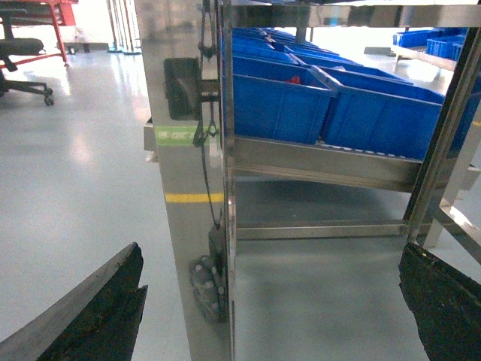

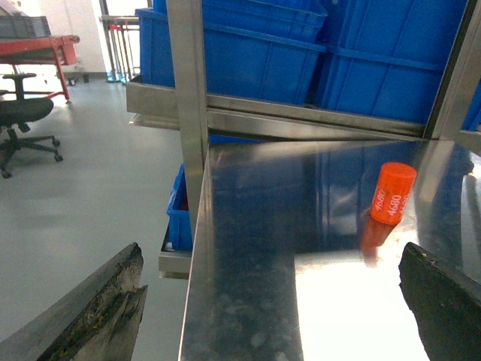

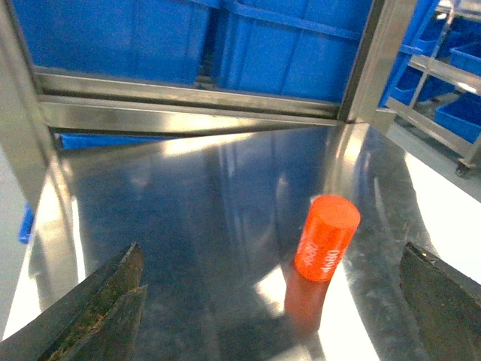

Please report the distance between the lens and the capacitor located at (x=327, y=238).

About 28.2 centimeters.

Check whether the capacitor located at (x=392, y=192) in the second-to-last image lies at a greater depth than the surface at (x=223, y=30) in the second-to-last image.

No.

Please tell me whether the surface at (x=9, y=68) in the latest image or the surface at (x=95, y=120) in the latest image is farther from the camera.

The surface at (x=95, y=120) in the latest image.

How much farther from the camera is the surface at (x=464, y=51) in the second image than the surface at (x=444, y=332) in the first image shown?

57.7 centimeters.

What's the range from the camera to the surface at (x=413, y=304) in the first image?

About 9.5 centimeters.

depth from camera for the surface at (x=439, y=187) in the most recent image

About 52.0 centimeters.

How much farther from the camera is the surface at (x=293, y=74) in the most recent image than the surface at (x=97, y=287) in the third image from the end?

56.5 centimeters.

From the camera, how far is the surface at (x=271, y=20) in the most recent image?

About 54.7 centimeters.

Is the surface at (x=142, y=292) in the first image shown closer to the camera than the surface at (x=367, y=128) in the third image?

Yes.

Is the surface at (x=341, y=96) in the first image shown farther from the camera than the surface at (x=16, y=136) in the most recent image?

Yes.

